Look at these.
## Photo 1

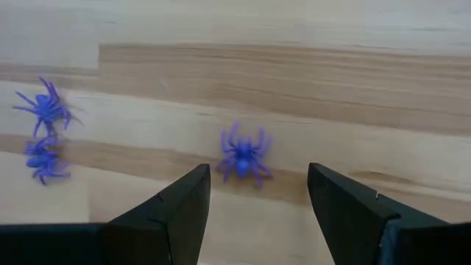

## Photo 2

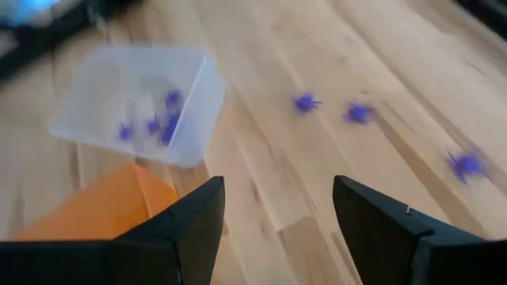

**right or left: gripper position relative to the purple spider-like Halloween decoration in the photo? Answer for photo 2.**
right

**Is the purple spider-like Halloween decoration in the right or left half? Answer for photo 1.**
left

